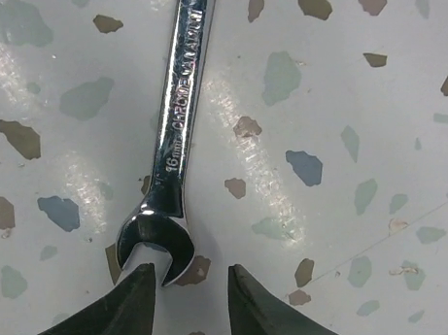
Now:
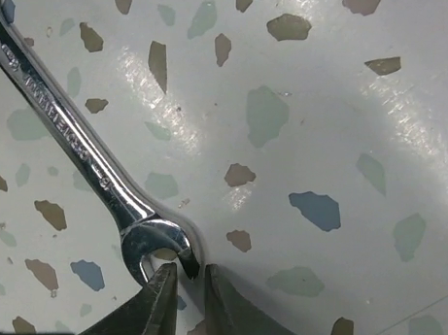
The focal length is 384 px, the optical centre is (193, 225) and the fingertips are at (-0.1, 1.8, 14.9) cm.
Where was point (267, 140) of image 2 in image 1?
[278, 100]
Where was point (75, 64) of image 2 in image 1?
out of view
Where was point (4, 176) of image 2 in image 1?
out of view
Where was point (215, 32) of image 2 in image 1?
out of view
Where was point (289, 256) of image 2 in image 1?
[275, 205]
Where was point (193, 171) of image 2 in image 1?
[205, 116]
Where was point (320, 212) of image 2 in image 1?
[307, 169]
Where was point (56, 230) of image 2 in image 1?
[25, 159]
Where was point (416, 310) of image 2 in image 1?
[358, 252]
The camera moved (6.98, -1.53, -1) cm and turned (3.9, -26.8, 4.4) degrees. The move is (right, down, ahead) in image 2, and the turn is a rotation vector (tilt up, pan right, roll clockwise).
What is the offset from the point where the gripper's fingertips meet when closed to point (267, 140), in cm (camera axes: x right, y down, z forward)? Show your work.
Match in image 1: (278, 100)
Lens distortion: small
Corrected for the turn = (278, 100) rotated by (-3.9, 26.8, -4.4) degrees = (489, 86)
Disparity in x = 489 - 267 = 222 px
Pixels from centre = 489 - 193 = 296 px
Depth = (focal length * move right - pixels from centre * move ahead) / disparity = (384 * 6.98 - 296 * (-1)) / 222 = (2680.32 - (-296)) / 222 = 2976.32 / 222 = 13.4 cm
Right of the camera = (x - centre x) * depth / focal length = (267 - 193) * 13.4 / 384 = 2.6 cm
Down from the camera = (y - centre y) * depth / focal length = (140 - 225) * 13.4 / 384 = -3.0 cm
From the fingertips = (right, down, depth) - fingertips = (2.6, -3.0, 13.4) - (-0.1, 1.8, 14.9) = (2.7, -4.8, -1.5) cm
Is that point where the fingertips would close? no
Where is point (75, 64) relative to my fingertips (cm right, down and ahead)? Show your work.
Match in image 1: out of view, so can't triangulate
Estimated depth ~ 15.3 cm
Right of the camera = (x - centre x) * depth / focal length = (75 - 193) * 15.3 / 384 = -4.7 cm
Down from the camera = (y - centre y) * depth / focal length = (64 - 225) * 15.3 / 384 = -6.4 cm
From the fingertips = (right, down, depth) - fingertips = (-4.7, -6.4, 15.3) - (-0.1, 1.8, 14.9) = (-4.6, -8.2, 0.4) cm
Is that point where the fingertips would close? no
